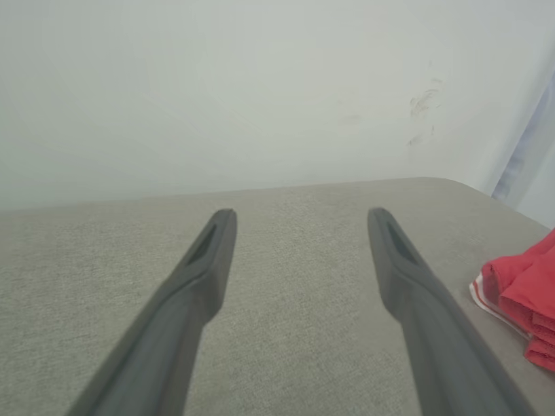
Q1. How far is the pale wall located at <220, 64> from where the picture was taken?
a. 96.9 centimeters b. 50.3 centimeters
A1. b

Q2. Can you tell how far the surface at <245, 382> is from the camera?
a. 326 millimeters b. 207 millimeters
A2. b

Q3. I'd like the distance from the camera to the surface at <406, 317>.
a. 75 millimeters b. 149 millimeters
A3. a

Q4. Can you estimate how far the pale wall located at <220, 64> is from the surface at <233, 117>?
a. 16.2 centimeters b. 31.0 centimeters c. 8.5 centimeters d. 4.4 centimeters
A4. c

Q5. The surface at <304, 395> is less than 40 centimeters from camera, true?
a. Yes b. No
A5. a

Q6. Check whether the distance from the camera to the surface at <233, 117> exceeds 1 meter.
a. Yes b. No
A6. b

